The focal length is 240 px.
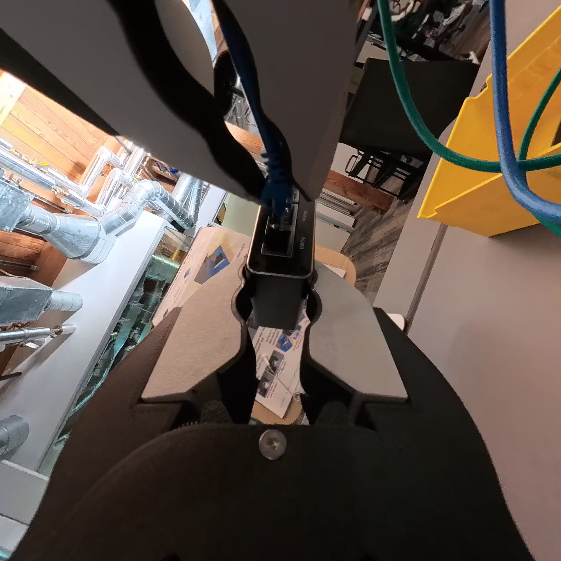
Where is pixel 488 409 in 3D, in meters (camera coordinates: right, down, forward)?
(0.217, 0.134, 0.245)

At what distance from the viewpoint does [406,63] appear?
91.1 centimetres

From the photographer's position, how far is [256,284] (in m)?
0.105

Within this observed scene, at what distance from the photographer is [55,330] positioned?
2312 mm

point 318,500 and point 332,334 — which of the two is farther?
point 332,334

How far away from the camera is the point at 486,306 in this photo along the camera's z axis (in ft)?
0.978

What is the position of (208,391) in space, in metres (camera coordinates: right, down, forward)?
(-0.020, 0.031, 0.065)

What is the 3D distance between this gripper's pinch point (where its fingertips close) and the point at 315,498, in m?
0.113

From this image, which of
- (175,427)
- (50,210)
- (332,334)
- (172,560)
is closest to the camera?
(172,560)

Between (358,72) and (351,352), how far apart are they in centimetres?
366.2

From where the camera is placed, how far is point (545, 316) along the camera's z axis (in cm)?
23.3

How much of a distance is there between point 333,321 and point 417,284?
447mm

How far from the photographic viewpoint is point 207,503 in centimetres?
4.2

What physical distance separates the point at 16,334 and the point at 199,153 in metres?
2.905

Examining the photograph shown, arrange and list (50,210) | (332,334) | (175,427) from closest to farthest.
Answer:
(175,427), (332,334), (50,210)

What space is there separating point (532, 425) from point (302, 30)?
0.322 m

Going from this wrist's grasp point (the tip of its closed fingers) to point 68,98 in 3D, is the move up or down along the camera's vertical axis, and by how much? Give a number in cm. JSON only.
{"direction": "up", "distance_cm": 3.7}

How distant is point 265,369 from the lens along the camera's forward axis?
1.430 feet

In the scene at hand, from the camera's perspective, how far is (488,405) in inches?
9.71

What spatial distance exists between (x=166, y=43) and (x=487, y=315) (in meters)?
0.383

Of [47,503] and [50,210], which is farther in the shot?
[50,210]

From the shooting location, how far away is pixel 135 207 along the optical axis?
8.314 ft

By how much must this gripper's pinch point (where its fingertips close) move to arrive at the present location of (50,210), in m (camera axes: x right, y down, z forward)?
(-2.437, -0.734, 2.356)

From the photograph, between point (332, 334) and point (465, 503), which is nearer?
point (465, 503)

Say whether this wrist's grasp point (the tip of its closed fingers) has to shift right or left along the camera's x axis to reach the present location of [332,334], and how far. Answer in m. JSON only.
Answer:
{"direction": "right", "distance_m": 0.018}

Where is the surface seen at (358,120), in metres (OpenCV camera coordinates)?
(0.286, -0.588, 0.867)

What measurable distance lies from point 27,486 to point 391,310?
3719mm
